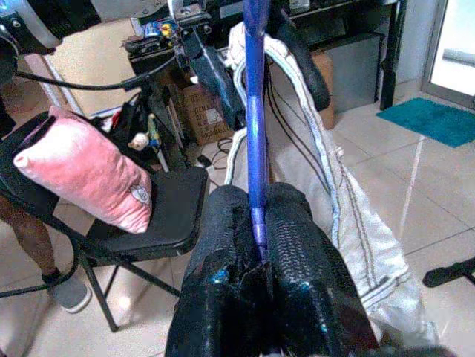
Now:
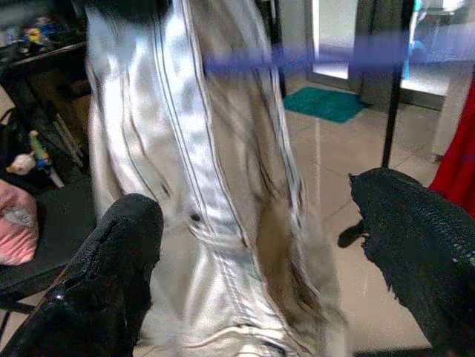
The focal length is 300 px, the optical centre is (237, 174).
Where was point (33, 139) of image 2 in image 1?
[150, 121]
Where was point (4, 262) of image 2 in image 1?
[126, 229]
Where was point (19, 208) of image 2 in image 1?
[141, 187]
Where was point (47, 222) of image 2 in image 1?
[158, 200]
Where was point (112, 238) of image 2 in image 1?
on the gripper
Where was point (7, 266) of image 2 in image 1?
[127, 233]
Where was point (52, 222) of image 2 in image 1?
[162, 202]
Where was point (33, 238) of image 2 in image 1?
[148, 214]
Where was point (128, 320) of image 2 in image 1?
on the gripper
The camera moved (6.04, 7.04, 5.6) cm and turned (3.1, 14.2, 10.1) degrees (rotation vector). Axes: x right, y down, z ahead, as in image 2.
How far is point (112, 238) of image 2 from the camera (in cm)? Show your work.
Match in image 1: it moves with the camera, so can't triangulate
Depth by eye ≈ 7.0 cm
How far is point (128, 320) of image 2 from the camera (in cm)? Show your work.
Match in image 1: it moves with the camera, so can't triangulate
Depth by eye ≈ 6.4 cm
